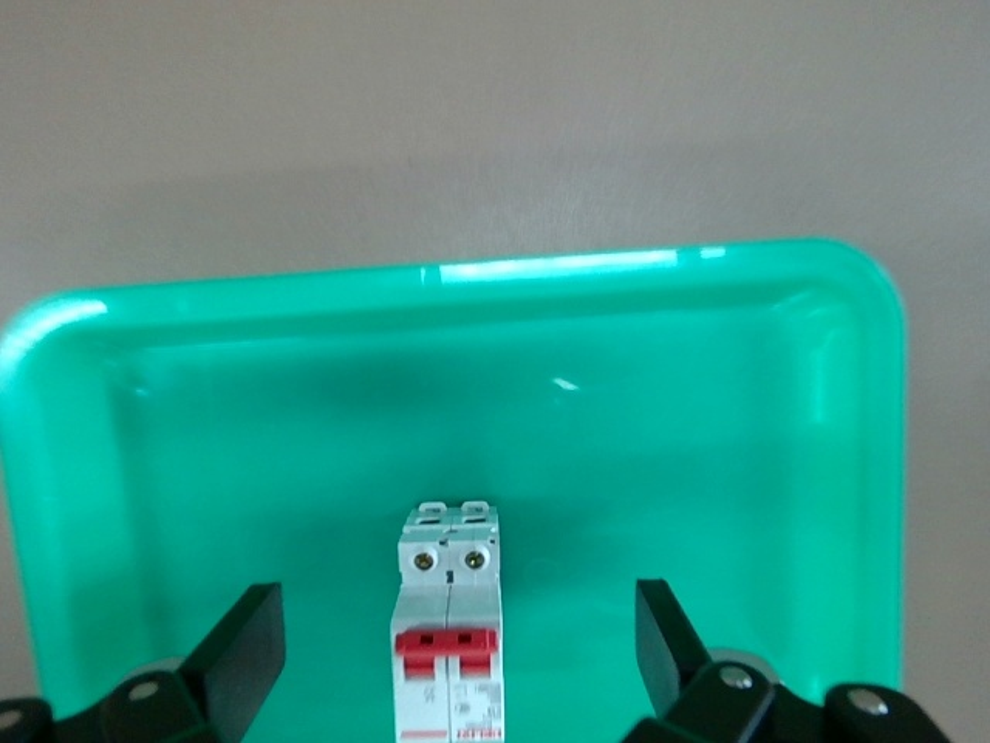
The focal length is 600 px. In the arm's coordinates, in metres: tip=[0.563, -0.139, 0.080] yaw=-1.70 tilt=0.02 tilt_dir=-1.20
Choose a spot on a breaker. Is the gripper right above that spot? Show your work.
Breaker: at (452, 618)
Going straight down, the gripper lands at: (466, 518)
Error right in the picture ≈ -0.003 m
Error up in the picture ≈ -0.021 m
Picture right, in the arm's axes = (cos(yaw), sin(yaw)) = (cos(-1.70), sin(-1.70)) = (-0.129, -0.992)
Picture up, in the arm's axes = (-sin(yaw), cos(yaw)) = (0.992, -0.129)
Move = error right × picture right + error up × picture up = -0.003 × (-0.129, -0.992) + (-0.021) × (0.992, -0.129) = (-0.020, 0.006) m
Target = tip + move = (0.563, -0.139) + (-0.020, 0.006) = (0.543, -0.133) m
Length of the move = √((-0.020)² + 0.006²) = 0.021 m
Lined up (within 0.02 m)? 0.021 ≥ 0.02, so no
